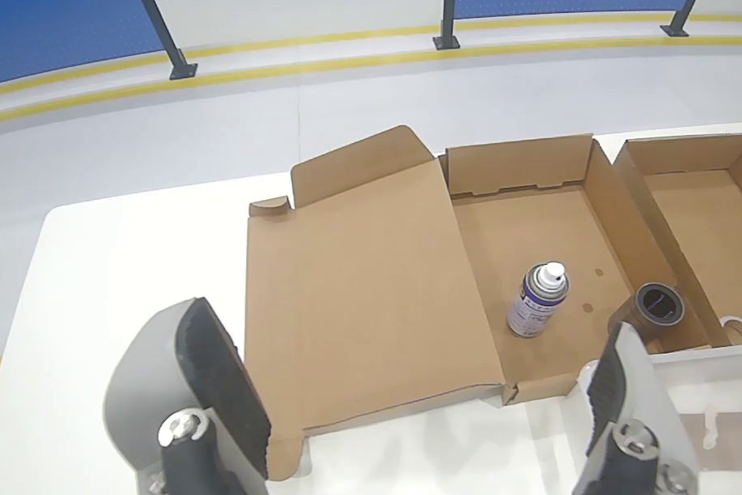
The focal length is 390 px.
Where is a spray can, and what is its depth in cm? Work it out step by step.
Position in the image: (535, 301)
Edges: (521, 292), (557, 307)
Apparent size = sqrt((557 - 521)^2 + (307 - 292)^2) = 39 px
Real size ≈ 3.8 cm
Distance = focal length * real size / apparent size = 390 * 3.8 / 39 = 38.0 cm
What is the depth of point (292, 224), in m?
0.52
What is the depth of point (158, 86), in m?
1.98
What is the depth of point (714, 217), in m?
0.54
